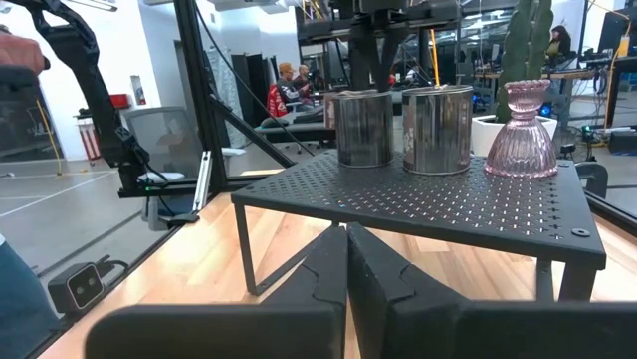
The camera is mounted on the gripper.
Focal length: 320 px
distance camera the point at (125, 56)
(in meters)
4.196

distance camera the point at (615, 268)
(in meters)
0.385

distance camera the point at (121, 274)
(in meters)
0.480

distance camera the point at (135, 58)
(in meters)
4.269

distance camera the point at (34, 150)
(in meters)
4.243

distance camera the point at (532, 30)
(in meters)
0.527

